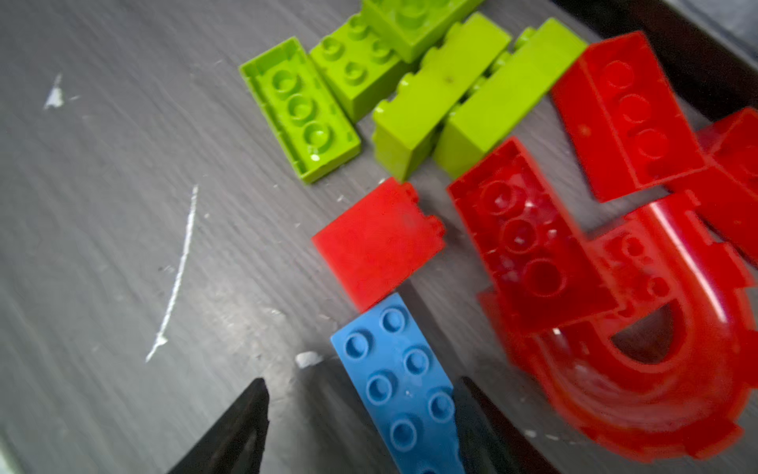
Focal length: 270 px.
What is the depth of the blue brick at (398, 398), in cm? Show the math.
Actual size ≈ 3.1 cm
Edges: (370, 414), (445, 374)
Size in pixels = √((445 − 370)² + (414 − 374)²) = 85 px
Depth = focal length × actual size / size in pixels = 270 × 3.1 / 85 = 9.8 cm
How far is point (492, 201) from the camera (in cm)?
10.9
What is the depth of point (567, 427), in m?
0.115
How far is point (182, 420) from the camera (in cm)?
11.6
